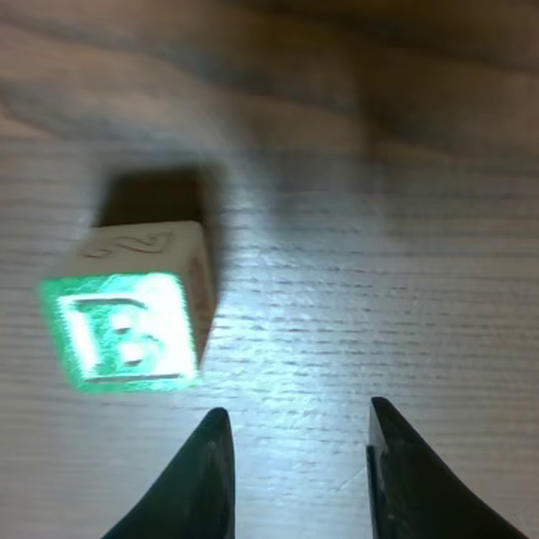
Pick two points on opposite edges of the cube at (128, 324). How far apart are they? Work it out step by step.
True size ~ 4.0 cm
Edges: (121, 227), (133, 390)
Size in pixels = sqrt((133 - 121)**2 + (390 - 227)**2) = 163 px
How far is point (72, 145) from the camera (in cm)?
11.8
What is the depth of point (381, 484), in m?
0.082
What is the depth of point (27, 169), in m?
0.120
